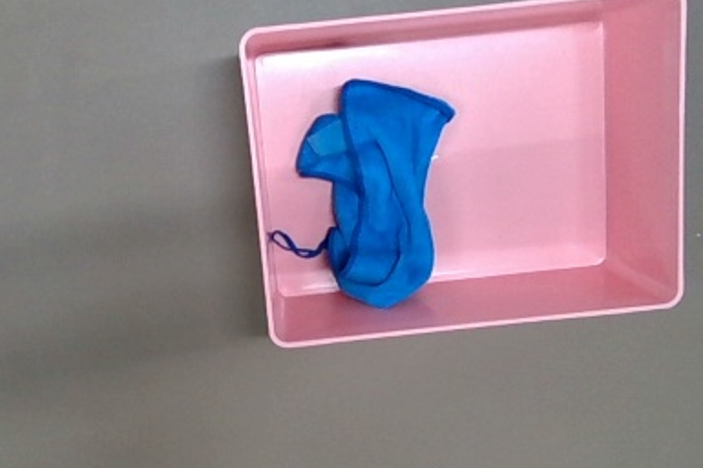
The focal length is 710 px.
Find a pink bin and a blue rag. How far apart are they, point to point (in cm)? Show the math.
Pink bin: at (636, 156), depth: about 57.2 cm
Blue rag: at (375, 191), depth: about 59.1 cm
Offset in the image plane: about 21.2 cm
Depth offset = 59.1 - 57.2 = 1.9 cm
Total distance = sqrt(offset in the image plane^2 + depth offset^2) = sqrt(21.2^2 + 1.9^2) = 21.3 cm
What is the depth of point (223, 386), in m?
0.659
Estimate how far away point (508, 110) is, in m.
0.609
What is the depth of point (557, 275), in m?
0.623
